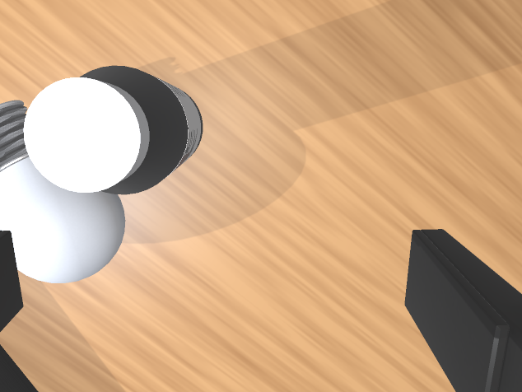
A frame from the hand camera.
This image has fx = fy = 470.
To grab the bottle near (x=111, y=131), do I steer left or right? left
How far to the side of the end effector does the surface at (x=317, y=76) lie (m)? right: 0.043
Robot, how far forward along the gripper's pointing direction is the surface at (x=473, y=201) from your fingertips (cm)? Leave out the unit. 14.8
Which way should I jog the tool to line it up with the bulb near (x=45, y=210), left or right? left
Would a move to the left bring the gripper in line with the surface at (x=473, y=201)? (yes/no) No
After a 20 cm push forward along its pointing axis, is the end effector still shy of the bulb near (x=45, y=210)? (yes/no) No
